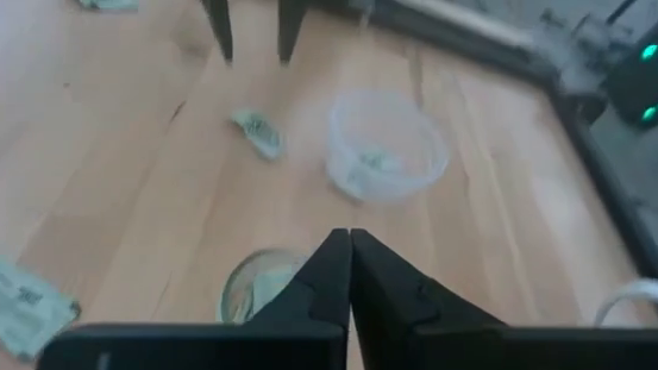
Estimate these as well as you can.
1. Estimate the camera's range to point (130, 146). Use inches.
Roughly 11.3 in.
2. Which object, point (112, 117) or point (258, 95), has more distance to the camera?
Point (258, 95).
3. What's the distance to point (51, 117) from the camera position, in inches?
Roughly 11.0 in.
4. Find the depth of point (19, 287). Use inches.
Roughly 7.9 in.
5. How far does point (67, 102) lie from the point of view of this shot, in inches?
Roughly 11.5 in.
